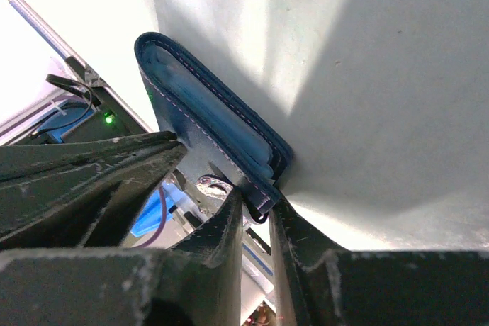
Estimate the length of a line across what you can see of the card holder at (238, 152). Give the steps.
Real size: about 6.8 cm
Edges: (140, 72), (278, 199)
Apparent size = sqrt((278 - 140)^2 + (199 - 72)^2) = 188 px
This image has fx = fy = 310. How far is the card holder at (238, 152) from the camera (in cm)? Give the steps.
Depth = focal length * real size / apparent size = 310 * 6.8 / 188 = 11.2 cm
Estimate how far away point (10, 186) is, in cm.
9.3
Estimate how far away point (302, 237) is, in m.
0.086
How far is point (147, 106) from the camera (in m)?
0.236
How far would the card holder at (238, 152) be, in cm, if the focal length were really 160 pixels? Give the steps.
Depth = focal length * real size / apparent size = 160 * 6.8 / 188 = 5.8 cm
